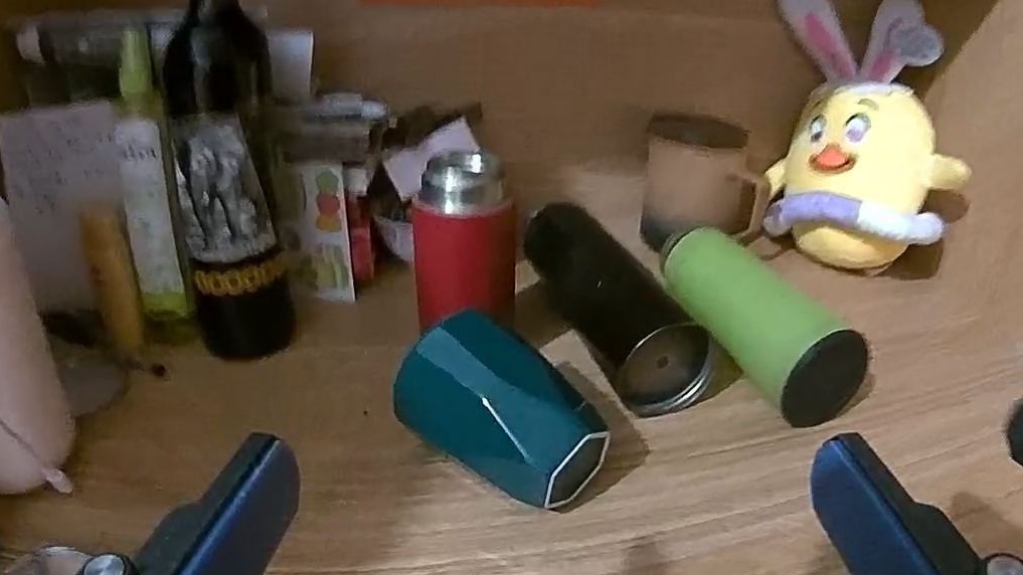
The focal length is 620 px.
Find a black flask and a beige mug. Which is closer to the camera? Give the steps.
Black flask: pixel (618, 298), depth ≈ 36.1 cm
Beige mug: pixel (693, 177), depth ≈ 50.3 cm
Depths: 36.1 < 50.3
Closer: black flask
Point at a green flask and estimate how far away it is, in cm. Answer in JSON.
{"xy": [758, 318], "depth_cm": 35.4}
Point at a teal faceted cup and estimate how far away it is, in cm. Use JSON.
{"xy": [502, 409], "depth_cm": 26.5}
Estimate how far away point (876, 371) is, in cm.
39.5
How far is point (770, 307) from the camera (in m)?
0.353
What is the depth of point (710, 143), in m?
0.500
